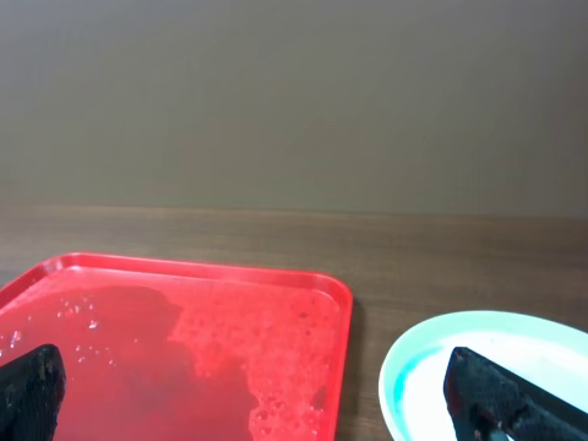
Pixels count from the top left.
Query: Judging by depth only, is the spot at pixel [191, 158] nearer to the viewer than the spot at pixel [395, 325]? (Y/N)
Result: N
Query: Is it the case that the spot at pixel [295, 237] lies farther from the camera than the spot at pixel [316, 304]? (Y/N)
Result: Y
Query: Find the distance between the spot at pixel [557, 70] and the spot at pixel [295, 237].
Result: approx. 385 mm
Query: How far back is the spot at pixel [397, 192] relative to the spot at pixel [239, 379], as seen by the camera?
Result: approx. 283 mm
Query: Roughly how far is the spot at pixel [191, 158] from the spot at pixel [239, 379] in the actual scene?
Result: approx. 412 mm
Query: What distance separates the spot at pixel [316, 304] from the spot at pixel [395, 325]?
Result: approx. 79 mm
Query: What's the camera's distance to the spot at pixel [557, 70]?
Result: approx. 515 mm
